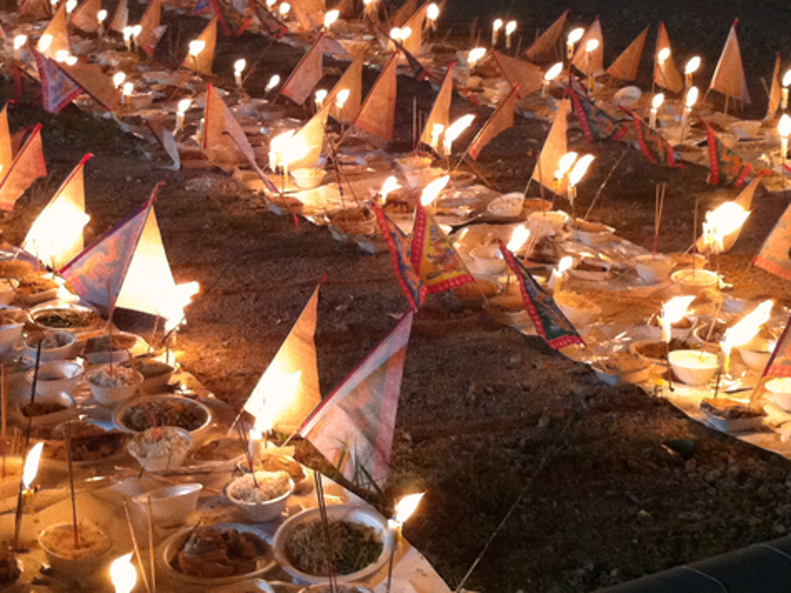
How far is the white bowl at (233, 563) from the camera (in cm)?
335.9
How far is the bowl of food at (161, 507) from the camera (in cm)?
357.6
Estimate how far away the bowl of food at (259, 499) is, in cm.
358.2
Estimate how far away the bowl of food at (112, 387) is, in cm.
424.2
